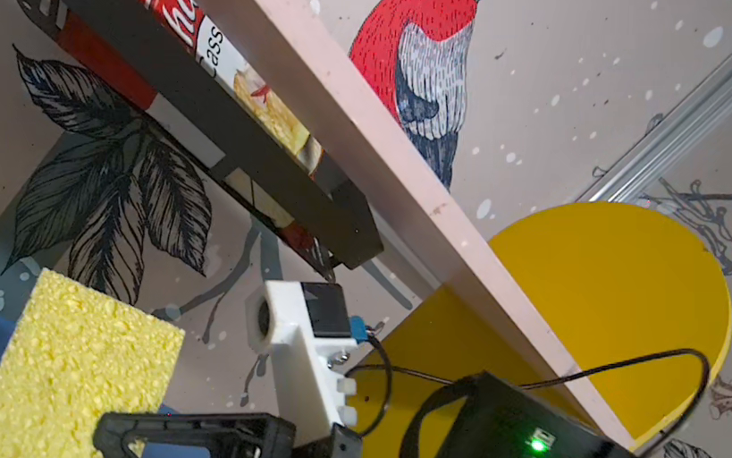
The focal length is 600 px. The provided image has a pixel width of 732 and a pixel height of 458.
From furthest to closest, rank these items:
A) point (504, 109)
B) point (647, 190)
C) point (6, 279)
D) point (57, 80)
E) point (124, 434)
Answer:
point (647, 190) → point (504, 109) → point (6, 279) → point (57, 80) → point (124, 434)

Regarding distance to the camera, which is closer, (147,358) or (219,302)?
(147,358)

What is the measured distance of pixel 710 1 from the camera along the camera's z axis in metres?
0.944

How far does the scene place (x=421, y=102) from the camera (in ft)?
2.575

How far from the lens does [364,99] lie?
0.767 ft

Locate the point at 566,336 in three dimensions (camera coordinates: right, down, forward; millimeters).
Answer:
(148, 83, 550)

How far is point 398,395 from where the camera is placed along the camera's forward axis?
0.589m

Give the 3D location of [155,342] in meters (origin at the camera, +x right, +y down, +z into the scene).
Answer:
(-0.100, 0.050, 0.272)

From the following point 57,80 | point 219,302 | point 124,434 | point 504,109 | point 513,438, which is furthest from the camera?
point 504,109

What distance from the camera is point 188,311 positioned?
2.446 ft

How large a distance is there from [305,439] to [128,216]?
426mm

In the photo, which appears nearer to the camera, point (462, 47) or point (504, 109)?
point (462, 47)

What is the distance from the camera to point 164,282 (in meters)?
0.703

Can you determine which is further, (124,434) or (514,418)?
(514,418)

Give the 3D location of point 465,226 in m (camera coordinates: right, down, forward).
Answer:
(0.039, 0.000, 0.293)

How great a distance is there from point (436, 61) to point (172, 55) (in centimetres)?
41.9

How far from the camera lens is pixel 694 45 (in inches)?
38.19

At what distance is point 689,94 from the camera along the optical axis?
3.315ft

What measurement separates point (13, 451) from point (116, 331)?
6.9cm

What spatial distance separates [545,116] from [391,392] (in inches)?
17.99

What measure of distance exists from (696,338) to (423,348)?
0.645ft

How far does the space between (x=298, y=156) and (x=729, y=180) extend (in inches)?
25.36

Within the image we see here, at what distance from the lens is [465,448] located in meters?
0.295
